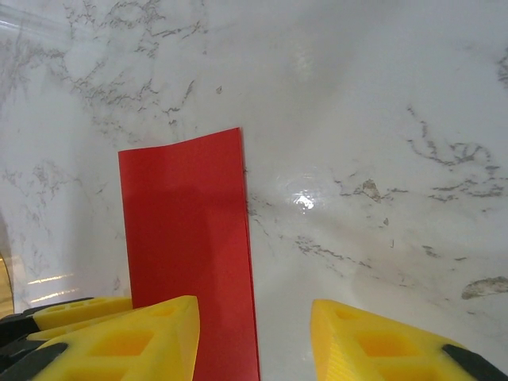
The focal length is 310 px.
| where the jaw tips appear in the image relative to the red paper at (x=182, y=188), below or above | Below. |
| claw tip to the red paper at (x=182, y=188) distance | 9.5 centimetres. |
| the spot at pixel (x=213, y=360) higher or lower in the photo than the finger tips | Lower. |
